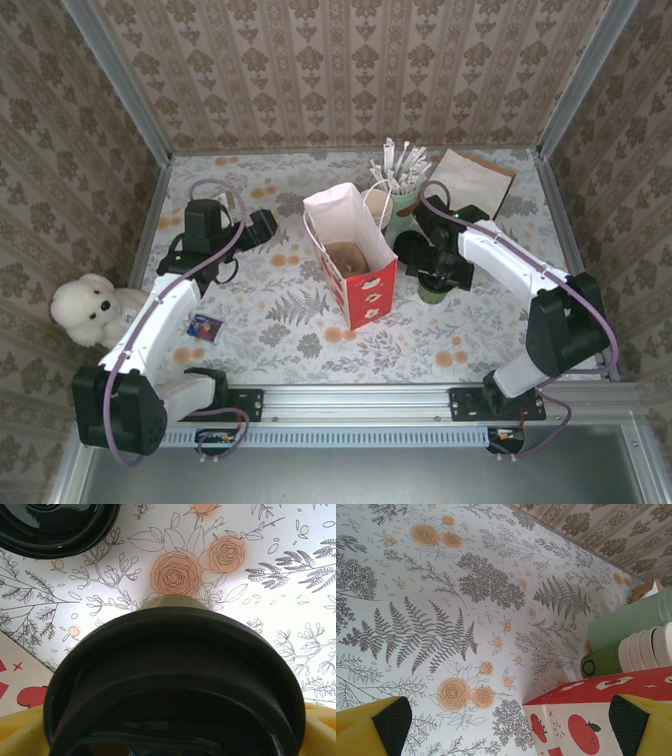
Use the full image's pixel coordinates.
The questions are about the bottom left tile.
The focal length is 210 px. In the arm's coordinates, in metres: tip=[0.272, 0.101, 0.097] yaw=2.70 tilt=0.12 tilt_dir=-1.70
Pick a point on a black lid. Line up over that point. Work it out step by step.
Black lid: at (173, 672)
Spot straight below the gripper: (174, 638)
Offset right in the image ≈ 0.001 m
Offset up in the image ≈ 0.037 m, ignoring height (the point only appears below the landing spot because of the viewpoint)
Image right, in the arm's axes = (cos(yaw), sin(yaw)) = (cos(2.70), sin(2.70)) = (-0.904, 0.427)
Image up, in the arm's axes = (-sin(yaw), cos(yaw)) = (-0.427, -0.904)
Move = offset right * image right + offset up * image up = 0.001 * (-0.904, 0.427) + 0.037 * (-0.427, -0.904) = (-0.017, -0.033) m
Goal = tip + move = (0.272, 0.101) + (-0.017, -0.033) = (0.255, 0.068) m
Length of the move = sqrt((-0.017)^2 + (-0.033)^2) = 0.037 m
Lined up before moving (within 0.02 m)? 0.037 >= 0.02, so no
